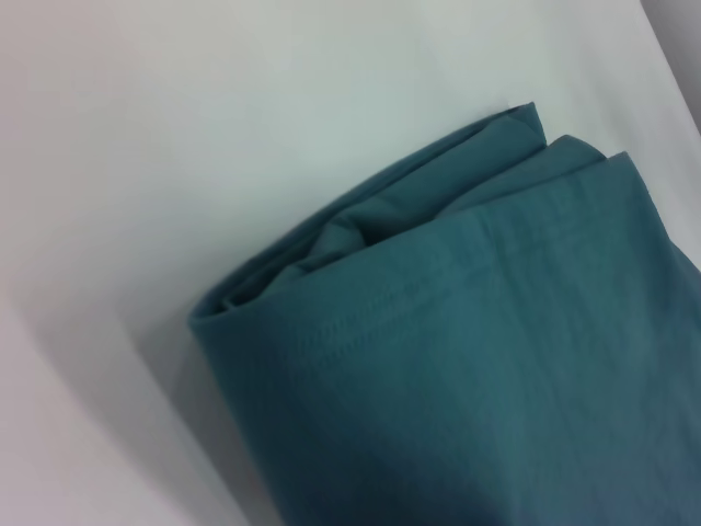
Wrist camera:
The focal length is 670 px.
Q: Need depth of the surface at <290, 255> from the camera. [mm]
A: Around 215 mm.
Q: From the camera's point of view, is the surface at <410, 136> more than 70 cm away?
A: No
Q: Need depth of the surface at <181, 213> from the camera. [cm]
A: Roughly 19 cm from the viewpoint.
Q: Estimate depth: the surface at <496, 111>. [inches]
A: It's 14 in away.
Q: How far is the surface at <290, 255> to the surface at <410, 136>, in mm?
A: Just about 101 mm.
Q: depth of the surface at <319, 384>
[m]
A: Approximately 0.17 m.
